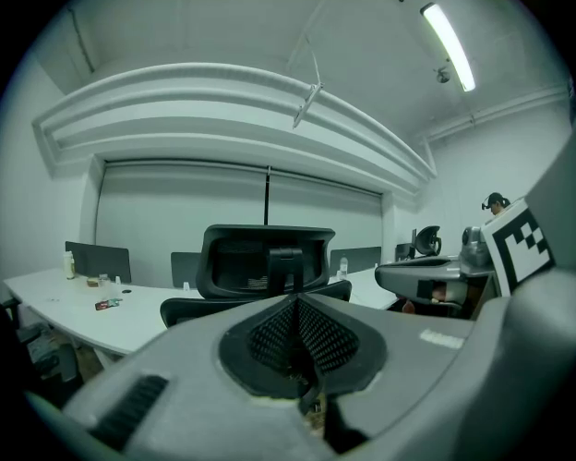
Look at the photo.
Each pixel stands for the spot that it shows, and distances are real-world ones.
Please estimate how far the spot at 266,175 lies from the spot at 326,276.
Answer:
1.15m.
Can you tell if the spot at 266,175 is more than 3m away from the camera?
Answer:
No.
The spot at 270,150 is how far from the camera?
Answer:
1.09m.
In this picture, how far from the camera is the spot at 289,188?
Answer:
1.33m.
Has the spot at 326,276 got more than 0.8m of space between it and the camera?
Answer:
No.
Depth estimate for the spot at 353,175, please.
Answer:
1.41m.
